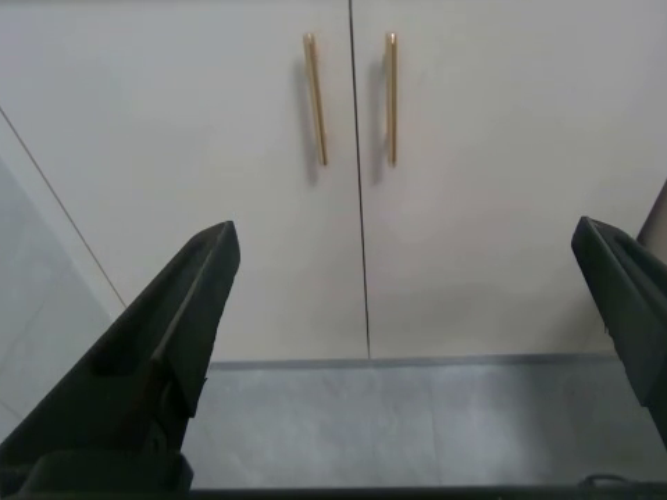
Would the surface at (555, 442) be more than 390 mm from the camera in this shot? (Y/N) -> Y.
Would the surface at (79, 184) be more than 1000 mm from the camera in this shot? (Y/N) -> N.
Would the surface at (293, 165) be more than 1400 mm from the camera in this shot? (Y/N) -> N.
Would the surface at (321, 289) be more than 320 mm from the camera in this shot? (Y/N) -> Y.
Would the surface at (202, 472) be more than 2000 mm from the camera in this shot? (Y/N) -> N.
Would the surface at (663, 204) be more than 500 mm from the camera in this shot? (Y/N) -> Y.
